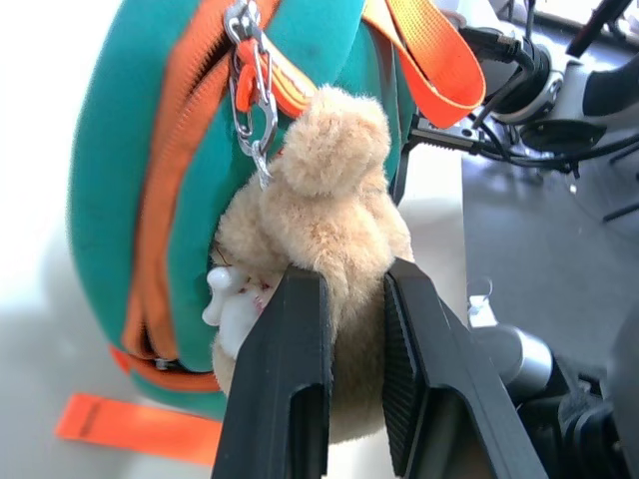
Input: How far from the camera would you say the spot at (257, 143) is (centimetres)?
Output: 8.8cm
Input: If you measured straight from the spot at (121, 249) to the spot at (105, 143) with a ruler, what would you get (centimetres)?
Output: 2.7cm
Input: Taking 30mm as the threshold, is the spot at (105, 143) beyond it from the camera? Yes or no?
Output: Yes
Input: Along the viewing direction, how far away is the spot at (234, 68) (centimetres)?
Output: 8.4cm
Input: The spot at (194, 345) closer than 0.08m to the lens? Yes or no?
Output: No
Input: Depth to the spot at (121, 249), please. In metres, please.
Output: 0.097m
